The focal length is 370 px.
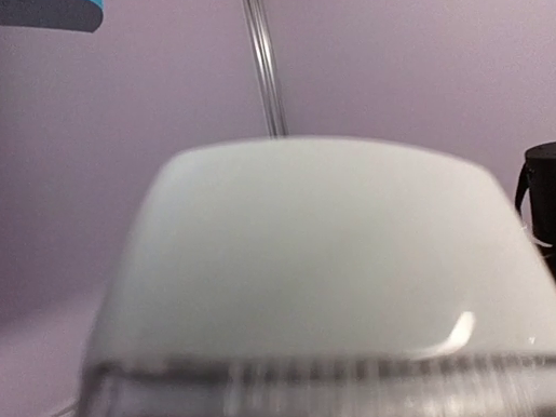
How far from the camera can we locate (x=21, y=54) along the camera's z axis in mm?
449

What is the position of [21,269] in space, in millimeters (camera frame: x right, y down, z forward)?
(-392, 89, 463)

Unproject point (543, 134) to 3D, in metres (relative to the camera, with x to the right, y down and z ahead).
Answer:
(0.394, -0.114, 0.443)

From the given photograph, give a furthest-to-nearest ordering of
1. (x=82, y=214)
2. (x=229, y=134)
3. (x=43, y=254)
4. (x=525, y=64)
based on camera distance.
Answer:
(x=229, y=134) > (x=82, y=214) > (x=43, y=254) > (x=525, y=64)

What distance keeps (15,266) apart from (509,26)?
32.30 inches

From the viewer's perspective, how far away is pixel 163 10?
619 mm

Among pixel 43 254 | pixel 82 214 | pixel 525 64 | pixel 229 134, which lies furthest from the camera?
pixel 229 134

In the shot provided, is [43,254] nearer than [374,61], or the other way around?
[43,254]

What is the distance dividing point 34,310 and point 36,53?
15.82 inches

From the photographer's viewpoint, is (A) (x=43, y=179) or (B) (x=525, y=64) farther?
(A) (x=43, y=179)

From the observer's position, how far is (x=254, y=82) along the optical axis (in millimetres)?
780

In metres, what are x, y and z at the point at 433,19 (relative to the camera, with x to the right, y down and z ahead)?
(0.249, -0.309, 0.509)

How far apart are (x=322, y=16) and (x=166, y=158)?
1.320 feet

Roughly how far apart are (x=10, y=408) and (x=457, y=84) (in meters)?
0.888

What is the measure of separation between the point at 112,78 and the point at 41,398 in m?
0.546

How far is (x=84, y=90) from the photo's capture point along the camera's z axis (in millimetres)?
529

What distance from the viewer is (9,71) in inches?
17.30

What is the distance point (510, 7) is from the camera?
1.363 feet

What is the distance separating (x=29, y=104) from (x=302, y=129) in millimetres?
536

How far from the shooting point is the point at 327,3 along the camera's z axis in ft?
2.082

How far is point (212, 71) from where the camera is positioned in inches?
27.72

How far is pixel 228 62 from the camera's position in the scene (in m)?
0.731
